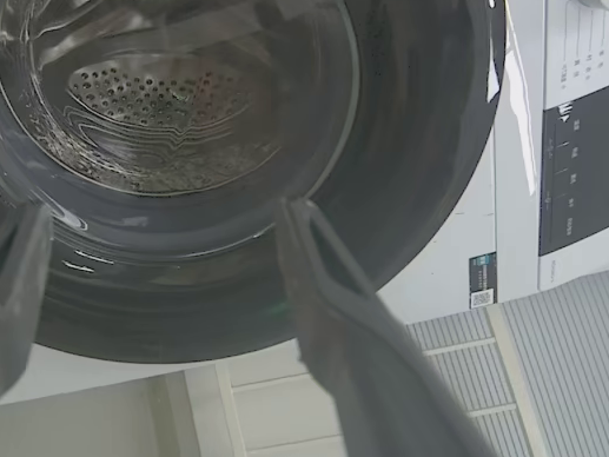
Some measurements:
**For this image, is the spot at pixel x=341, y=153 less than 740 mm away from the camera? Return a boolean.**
true

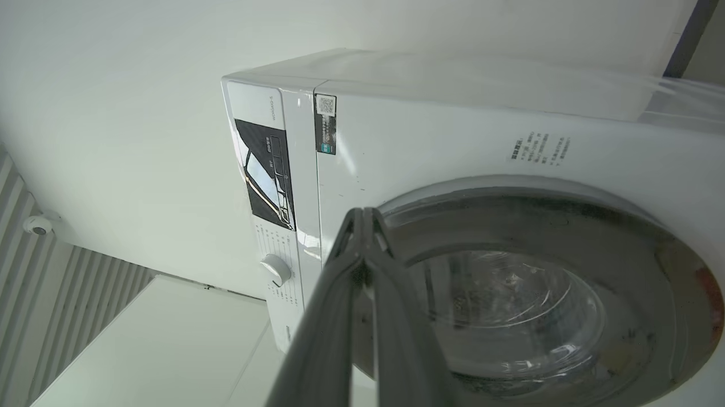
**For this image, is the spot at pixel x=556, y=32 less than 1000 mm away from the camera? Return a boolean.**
true

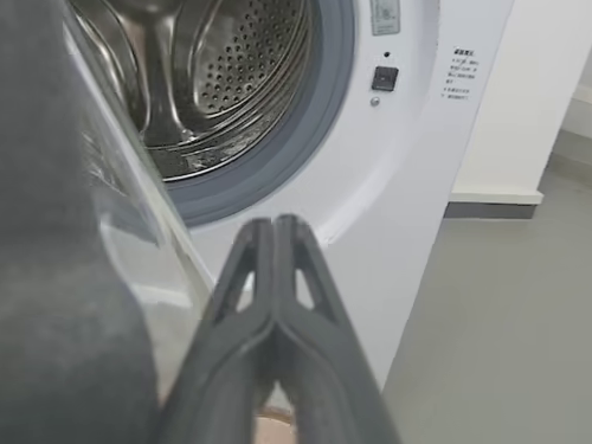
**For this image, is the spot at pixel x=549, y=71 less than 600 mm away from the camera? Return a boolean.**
false

